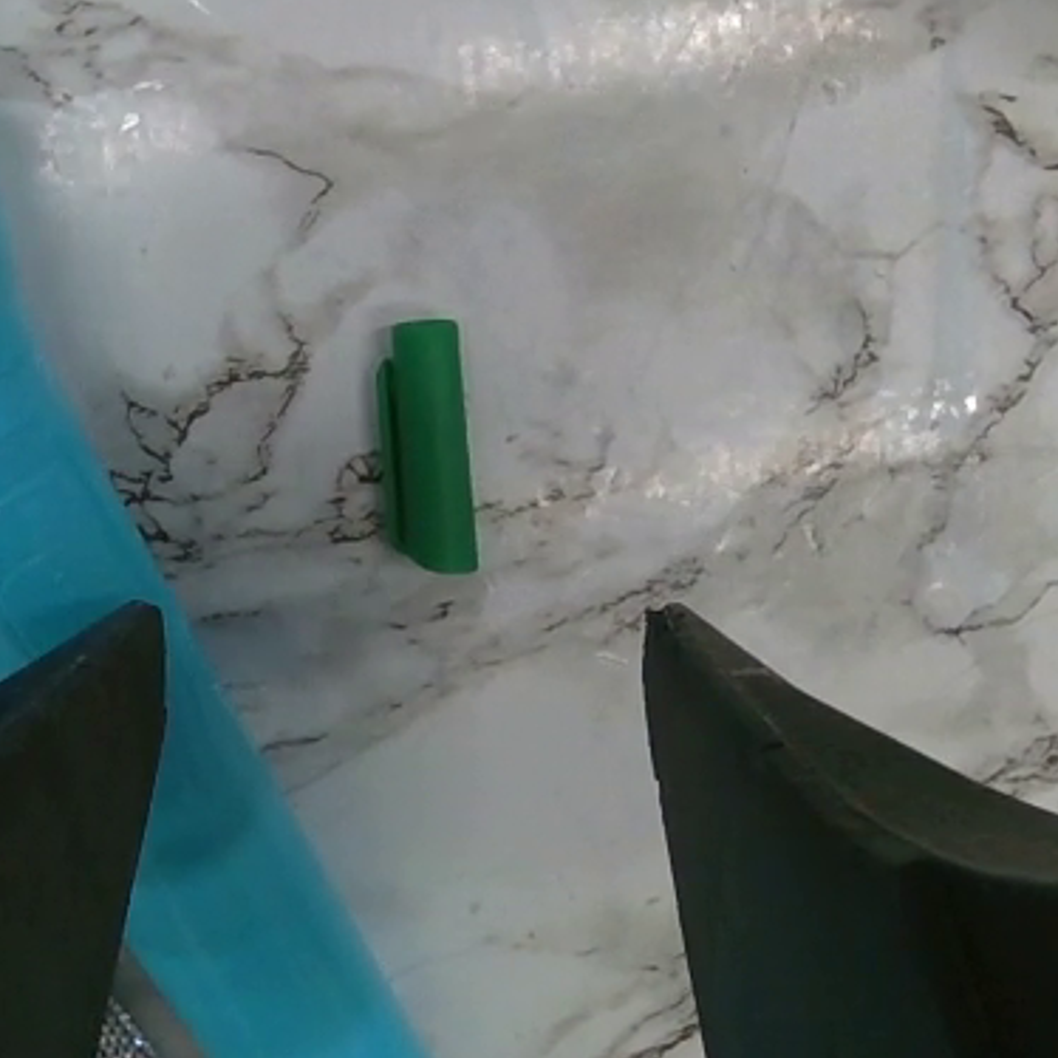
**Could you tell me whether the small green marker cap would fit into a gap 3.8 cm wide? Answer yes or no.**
Yes

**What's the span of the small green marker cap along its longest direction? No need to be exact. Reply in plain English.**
I'd guess 4 cm.

